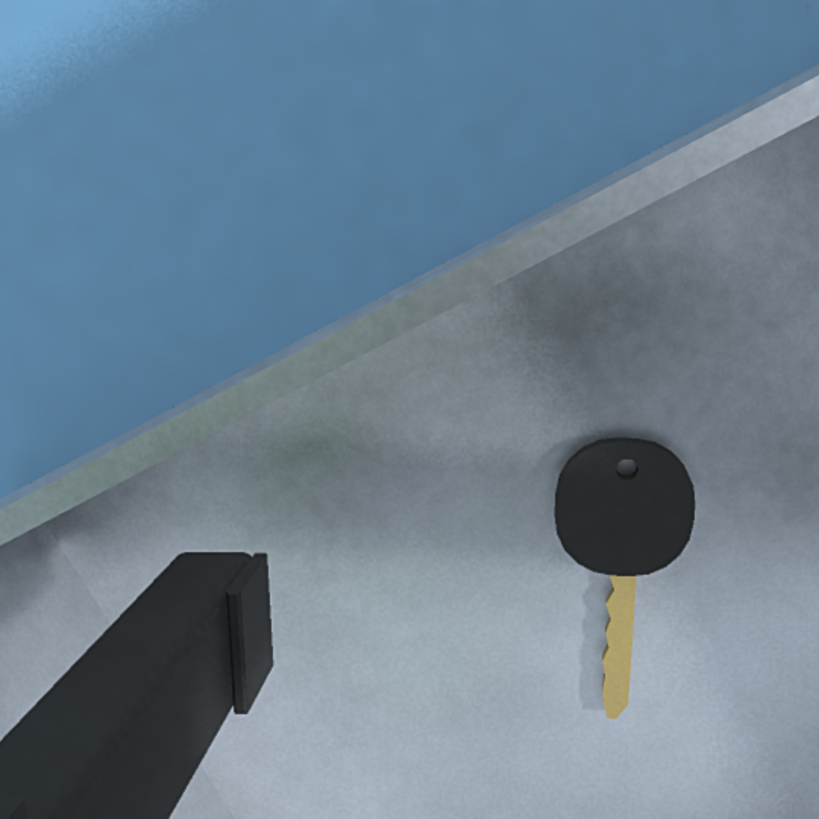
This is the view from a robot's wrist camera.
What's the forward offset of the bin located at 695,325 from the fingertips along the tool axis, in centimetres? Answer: 3.4 cm more.
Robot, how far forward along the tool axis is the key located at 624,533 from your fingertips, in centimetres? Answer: About 3.1 cm along the axis.
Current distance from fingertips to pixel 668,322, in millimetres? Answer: Around 55 mm to pixel 668,322.
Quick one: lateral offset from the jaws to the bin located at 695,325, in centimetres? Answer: It's 2.0 cm right.
